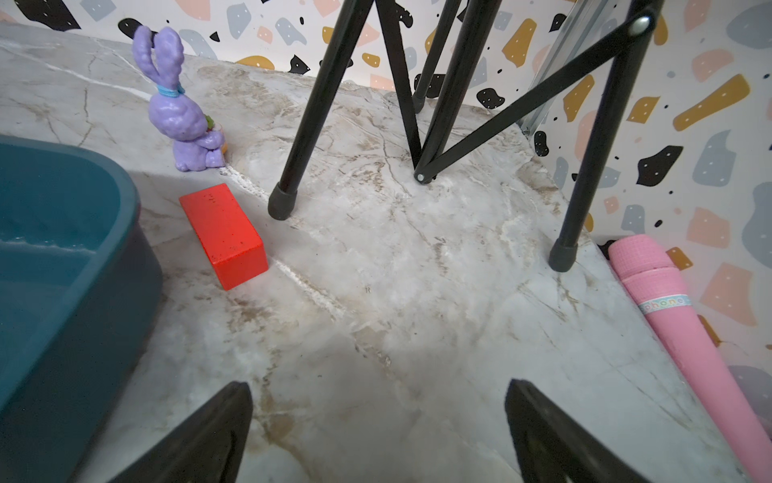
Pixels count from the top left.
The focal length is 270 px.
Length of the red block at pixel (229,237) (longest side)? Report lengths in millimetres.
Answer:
About 62 millimeters, I think.
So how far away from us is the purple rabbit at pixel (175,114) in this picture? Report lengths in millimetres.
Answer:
Its depth is about 187 millimeters.
